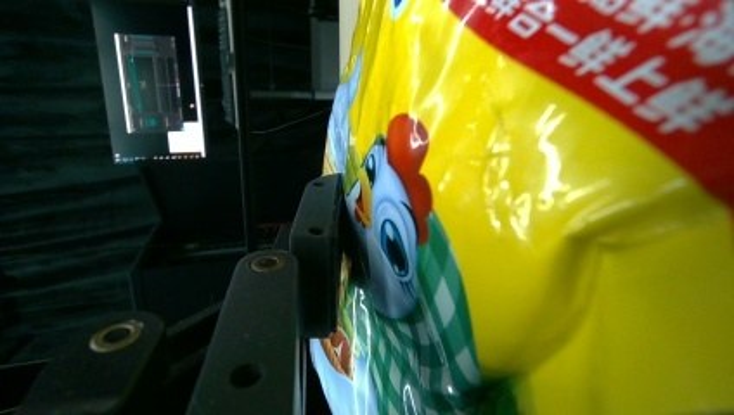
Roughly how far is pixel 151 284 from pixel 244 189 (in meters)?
0.677

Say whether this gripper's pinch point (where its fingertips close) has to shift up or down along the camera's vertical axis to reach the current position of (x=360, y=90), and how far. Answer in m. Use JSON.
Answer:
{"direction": "up", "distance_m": 0.029}

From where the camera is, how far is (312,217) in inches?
3.51

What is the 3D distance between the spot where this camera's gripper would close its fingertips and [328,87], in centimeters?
170.9

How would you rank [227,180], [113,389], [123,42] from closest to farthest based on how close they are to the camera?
1. [113,389]
2. [123,42]
3. [227,180]

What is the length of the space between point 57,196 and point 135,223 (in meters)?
0.374

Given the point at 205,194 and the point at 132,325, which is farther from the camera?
the point at 205,194

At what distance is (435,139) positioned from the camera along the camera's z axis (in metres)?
0.060

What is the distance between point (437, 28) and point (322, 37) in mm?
1746

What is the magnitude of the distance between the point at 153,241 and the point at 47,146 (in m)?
0.711

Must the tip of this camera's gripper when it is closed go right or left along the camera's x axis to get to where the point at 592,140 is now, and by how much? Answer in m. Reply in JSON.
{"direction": "right", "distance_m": 0.016}

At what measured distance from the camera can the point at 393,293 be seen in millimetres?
77

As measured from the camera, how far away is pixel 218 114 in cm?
172.5

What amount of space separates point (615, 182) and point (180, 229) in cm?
207.2

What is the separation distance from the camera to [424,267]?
65mm

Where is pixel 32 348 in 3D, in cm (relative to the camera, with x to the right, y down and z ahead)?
(-184.7, 77.8, 206.1)

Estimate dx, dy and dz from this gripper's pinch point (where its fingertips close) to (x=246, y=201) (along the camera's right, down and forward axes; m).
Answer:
(-0.402, -0.022, 1.116)

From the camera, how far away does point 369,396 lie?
3.80 inches

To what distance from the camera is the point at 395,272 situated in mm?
75

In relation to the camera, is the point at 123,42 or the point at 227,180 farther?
the point at 227,180

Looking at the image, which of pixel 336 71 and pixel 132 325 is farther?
pixel 336 71

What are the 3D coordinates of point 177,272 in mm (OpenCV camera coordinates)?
(-781, 267, 1545)

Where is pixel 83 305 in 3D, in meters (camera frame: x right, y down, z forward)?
(-1.575, 0.544, 2.076)

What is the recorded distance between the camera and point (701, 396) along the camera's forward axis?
0.132ft

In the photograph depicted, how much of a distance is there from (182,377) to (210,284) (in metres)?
1.697

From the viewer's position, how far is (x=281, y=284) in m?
0.069

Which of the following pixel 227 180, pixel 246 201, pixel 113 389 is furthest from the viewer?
pixel 227 180
